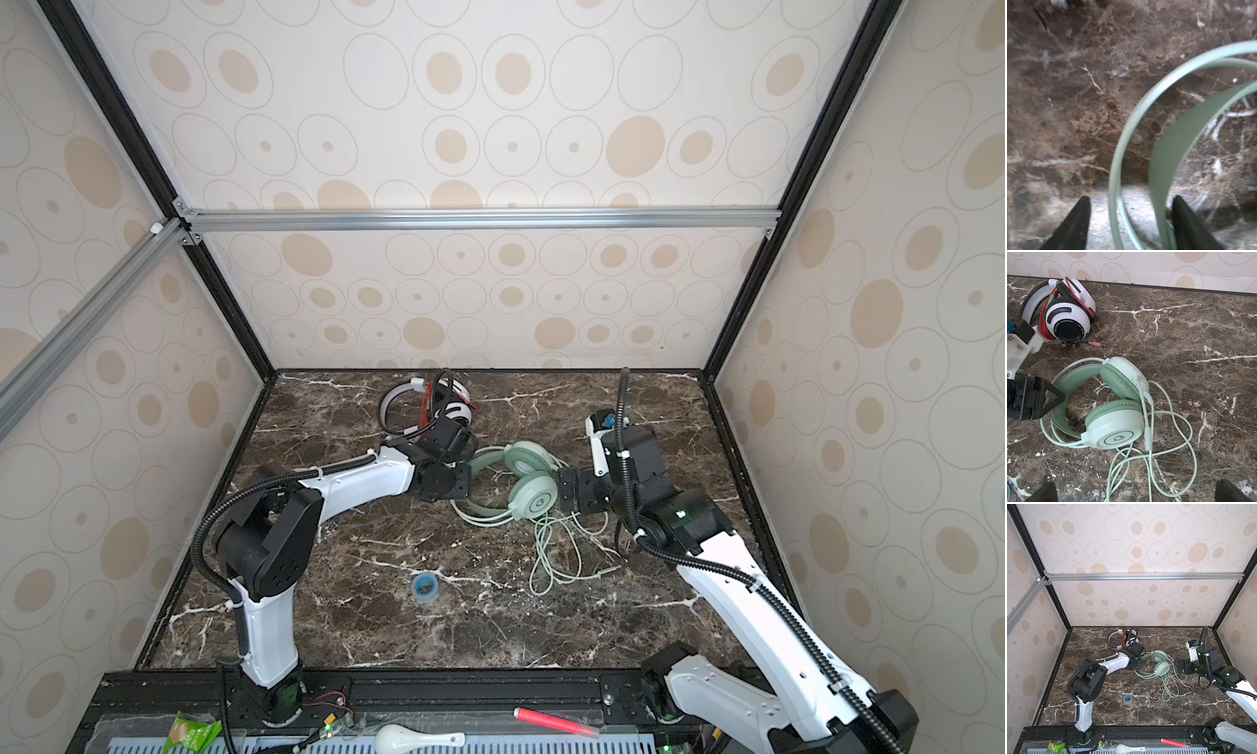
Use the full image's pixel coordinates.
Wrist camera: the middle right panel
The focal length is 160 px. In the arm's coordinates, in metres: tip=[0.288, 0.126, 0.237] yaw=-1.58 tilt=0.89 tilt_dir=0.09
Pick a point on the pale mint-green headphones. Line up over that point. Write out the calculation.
Pale mint-green headphones: pixel (1116, 426)
Spot straight below the gripper: (1150, 478)
Gap right in the image ~ -0.040 m
Gap up in the image ~ 0.064 m
Image right, in the arm's axes = (cos(yaw), sin(yaw)) = (cos(-1.58), sin(-1.58)) = (-0.009, -1.000)
Image up, in the arm's axes = (-sin(yaw), cos(yaw)) = (1.000, -0.009)
Move = gap right * image right + gap up * image up = -0.040 * (-0.009, -1.000) + 0.064 * (1.000, -0.009) = (0.064, 0.039) m
New position = tip + move = (0.288, 0.126) + (0.064, 0.039) = (0.352, 0.165) m
Distance to move = sqrt(0.064**2 + 0.039**2) = 0.075 m
Lined up already (within 0.02 m)? 0.075 >= 0.02, so no
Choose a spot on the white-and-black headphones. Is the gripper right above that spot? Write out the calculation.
White-and-black headphones: pixel (1068, 315)
Spot straight below the gripper: (1150, 478)
Gap right in the image ~ -0.163 m
Gap up in the image ~ 0.304 m
Image right, in the arm's axes = (cos(yaw), sin(yaw)) = (cos(-1.58), sin(-1.58)) = (-0.009, -1.000)
Image up, in the arm's axes = (-sin(yaw), cos(yaw)) = (1.000, -0.009)
Move = gap right * image right + gap up * image up = -0.163 * (-0.009, -1.000) + 0.304 * (1.000, -0.009) = (0.305, 0.160) m
New position = tip + move = (0.288, 0.126) + (0.305, 0.160) = (0.593, 0.286) m
Distance to move = sqrt(0.305**2 + 0.160**2) = 0.344 m
Lined up (within 0.02 m)? 0.344 >= 0.02, so no
